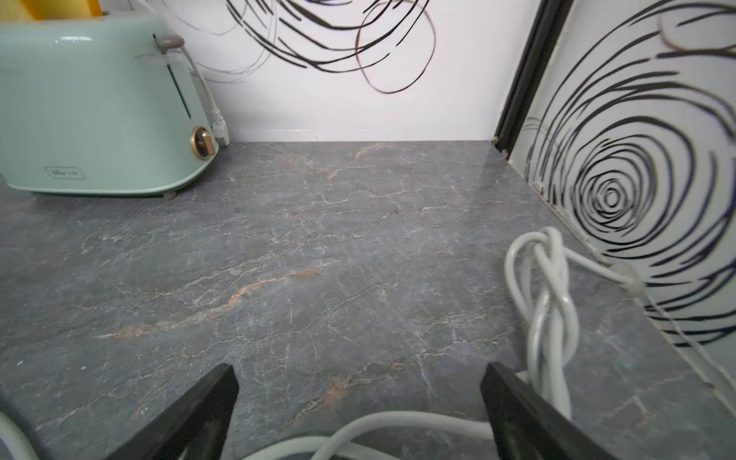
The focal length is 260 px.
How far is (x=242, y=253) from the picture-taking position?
257 millimetres

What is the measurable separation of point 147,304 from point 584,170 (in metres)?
0.500

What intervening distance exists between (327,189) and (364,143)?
145 millimetres

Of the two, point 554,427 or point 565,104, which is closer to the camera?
point 554,427

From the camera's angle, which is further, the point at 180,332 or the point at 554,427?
the point at 180,332

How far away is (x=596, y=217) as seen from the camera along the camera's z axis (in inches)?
12.48

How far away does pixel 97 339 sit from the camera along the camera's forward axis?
0.193 meters

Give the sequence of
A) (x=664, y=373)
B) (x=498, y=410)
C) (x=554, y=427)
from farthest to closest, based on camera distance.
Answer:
(x=664, y=373)
(x=498, y=410)
(x=554, y=427)

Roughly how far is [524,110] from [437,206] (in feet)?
0.897

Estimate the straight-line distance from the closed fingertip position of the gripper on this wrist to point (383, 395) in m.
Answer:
0.089

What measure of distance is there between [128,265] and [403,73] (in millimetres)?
433

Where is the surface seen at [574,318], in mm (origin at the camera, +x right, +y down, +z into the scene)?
(133, 52, 159)

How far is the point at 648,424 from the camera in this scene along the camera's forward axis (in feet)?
0.506

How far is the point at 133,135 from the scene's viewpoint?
0.861 feet

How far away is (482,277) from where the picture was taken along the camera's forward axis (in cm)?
23.6

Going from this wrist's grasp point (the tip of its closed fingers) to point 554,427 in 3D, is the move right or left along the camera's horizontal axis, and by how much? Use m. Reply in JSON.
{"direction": "right", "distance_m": 0.048}

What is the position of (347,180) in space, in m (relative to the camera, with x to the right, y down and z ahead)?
(-0.019, -0.063, 0.355)

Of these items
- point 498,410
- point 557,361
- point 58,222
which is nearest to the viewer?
point 498,410

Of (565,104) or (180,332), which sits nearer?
(180,332)

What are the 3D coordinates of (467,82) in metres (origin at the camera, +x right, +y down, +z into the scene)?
(0.179, -0.228, 0.430)

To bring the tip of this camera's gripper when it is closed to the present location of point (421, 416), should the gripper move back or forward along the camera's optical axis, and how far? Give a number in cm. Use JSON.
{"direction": "forward", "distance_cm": 6.0}

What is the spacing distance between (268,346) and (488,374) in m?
0.154

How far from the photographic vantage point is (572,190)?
1.149 feet

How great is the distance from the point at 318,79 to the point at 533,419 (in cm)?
46.3

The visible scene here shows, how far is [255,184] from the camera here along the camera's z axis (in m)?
0.346

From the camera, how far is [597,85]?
0.319 m

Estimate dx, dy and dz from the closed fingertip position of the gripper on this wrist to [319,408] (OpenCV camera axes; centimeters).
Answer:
(-2.7, 5.5, 6.8)
